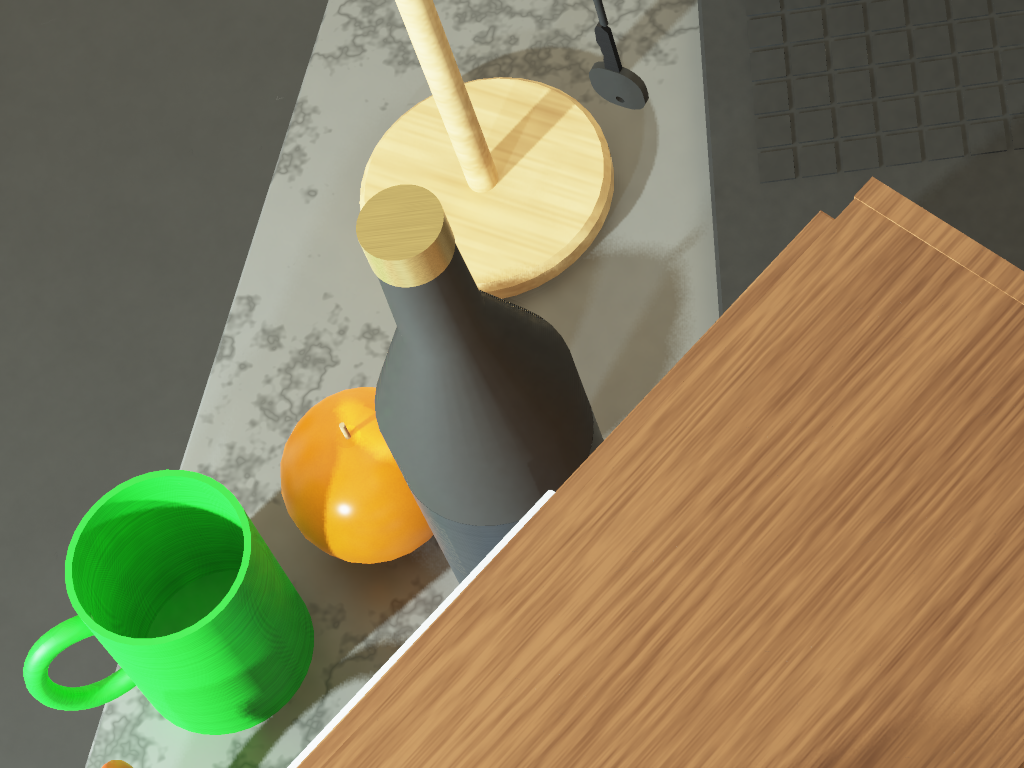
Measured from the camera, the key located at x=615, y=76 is 109.1cm away.
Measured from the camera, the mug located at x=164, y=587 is 116.6cm away.
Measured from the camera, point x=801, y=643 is 77.0cm away.
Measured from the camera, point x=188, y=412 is 203.9cm away.
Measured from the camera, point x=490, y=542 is 100.5cm away.
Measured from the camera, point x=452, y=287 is 90.0cm away.
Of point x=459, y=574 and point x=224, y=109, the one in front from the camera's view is point x=459, y=574.
